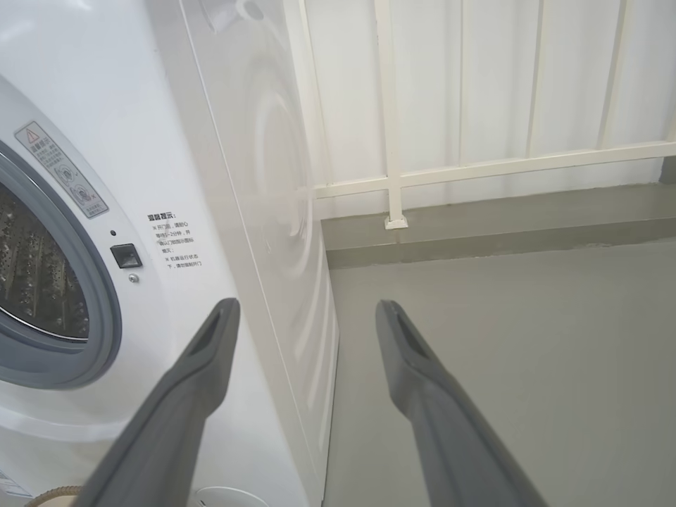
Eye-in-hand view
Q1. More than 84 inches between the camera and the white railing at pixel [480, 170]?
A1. no

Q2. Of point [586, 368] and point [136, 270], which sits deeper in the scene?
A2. point [586, 368]

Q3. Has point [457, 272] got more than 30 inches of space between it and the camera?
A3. yes

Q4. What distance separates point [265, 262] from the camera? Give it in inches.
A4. approximately 13.9 inches

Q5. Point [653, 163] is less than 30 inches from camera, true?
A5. no

